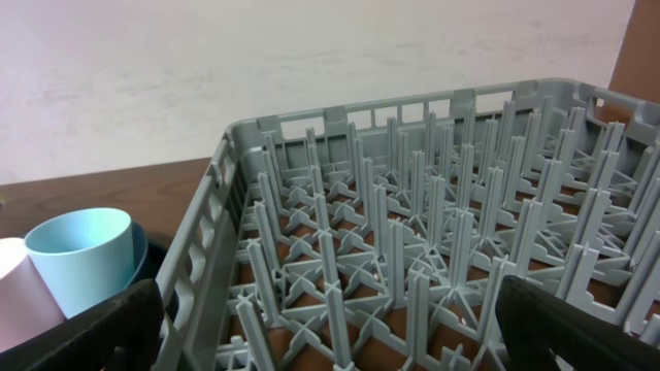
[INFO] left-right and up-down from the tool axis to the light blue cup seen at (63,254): 20.2 cm left; 8.3 cm down
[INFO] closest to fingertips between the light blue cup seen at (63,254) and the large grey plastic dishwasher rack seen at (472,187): light blue cup
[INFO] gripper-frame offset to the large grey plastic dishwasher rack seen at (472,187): 17.0 cm right; 9.6 cm down; 28.7 cm forward
